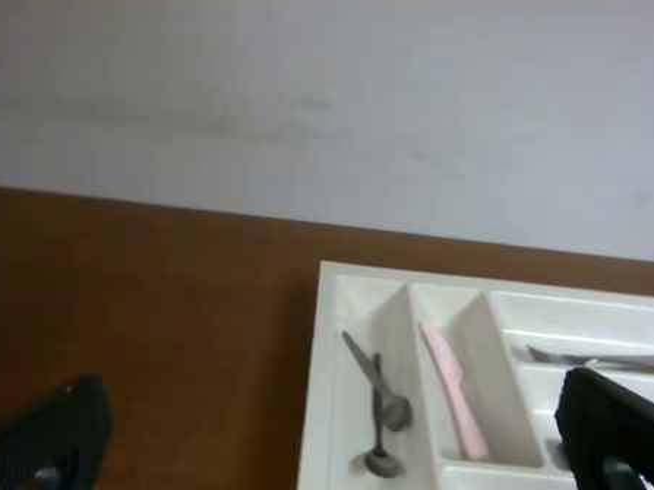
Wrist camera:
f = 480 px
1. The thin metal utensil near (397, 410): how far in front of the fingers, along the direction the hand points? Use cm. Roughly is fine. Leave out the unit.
22
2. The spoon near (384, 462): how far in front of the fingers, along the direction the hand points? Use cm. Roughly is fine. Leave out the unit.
17
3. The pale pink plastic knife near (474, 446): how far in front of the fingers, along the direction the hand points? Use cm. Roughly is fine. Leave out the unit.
20
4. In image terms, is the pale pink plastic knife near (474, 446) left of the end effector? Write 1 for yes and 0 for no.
0
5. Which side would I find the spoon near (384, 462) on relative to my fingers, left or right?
right
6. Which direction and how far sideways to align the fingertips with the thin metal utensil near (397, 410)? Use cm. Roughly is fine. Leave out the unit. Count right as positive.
+5
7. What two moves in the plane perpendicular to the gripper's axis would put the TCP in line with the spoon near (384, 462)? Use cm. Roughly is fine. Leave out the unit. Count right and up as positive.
+4, -24
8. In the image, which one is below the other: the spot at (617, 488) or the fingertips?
the spot at (617, 488)
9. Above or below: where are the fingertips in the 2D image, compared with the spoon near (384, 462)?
above
